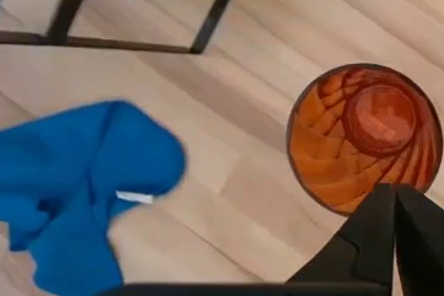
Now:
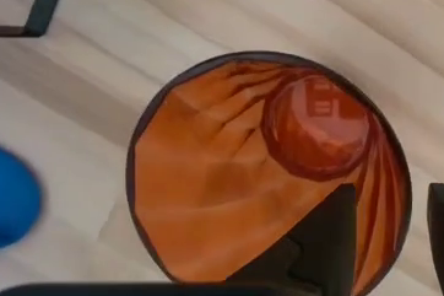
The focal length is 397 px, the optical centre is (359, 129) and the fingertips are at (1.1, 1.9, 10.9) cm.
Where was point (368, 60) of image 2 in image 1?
[416, 74]
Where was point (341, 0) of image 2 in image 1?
[398, 33]
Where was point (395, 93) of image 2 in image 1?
[434, 98]
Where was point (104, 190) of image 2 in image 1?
[225, 160]
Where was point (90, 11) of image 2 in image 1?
[231, 37]
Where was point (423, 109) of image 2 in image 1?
out of view
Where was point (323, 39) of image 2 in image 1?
[385, 58]
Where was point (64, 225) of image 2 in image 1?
[196, 184]
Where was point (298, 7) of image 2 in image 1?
[369, 37]
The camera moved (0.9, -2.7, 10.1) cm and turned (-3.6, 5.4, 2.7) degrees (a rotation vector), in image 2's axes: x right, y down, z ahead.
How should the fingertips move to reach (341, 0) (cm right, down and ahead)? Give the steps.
Same point in image 1: (398, 33)
Lens distortion: small, but the parallax is too slight for a reliable depth
Depth ≈ 21.6 cm
Right of the camera = (x − centre x) × depth ÷ focal length = (341 − 359) × 21.6 ÷ 397 = -1.0 cm
Down from the camera = (y − centre y) × depth ÷ focal length = (0 − 129) × 21.6 ÷ 397 = -7.0 cm
Offset = (right, down, depth) − fingertips = (-1.0, -7.0, 21.6) − (1.1, 1.9, 10.9) = (-2.1, -8.9, 10.7) cm
If I closed now, would that point be between the fingertips? no
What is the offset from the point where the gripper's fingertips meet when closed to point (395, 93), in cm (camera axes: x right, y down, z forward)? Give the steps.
Same point in image 1: (434, 98)
Lens distortion: small
Corrected for the turn = (434, 98) rotated by (3.6, -5.4, -2.7) degrees = (394, 71)
Parallax in y = 71 − 93 = -22 px
Pixels from centre = 71 − 129 = -58 px
Depth = (focal length × move down − pixels from centre × move ahead) ÷ parallax = (397 × (-2.7) − (-58) × 10.1) ÷ (-22) = (-1071.9 − (-585.8)) ÷ (-22) = -486.1 ÷ (-22) = 22.1 cm
Right of the camera = (x − centre x) × depth ÷ focal length = (395 − 359) × 22.1 ÷ 397 = 2.0 cm
Down from the camera = (y − centre y) × depth ÷ focal length = (93 − 129) × 22.1 ÷ 397 = -2.0 cm
Offset = (right, down, depth) − fingertips = (2.0, -2.0, 22.1) − (1.1, 1.9, 10.9) = (0.9, -3.9, 11.2) cm
If I closed now, would that point be between the fingertips? no
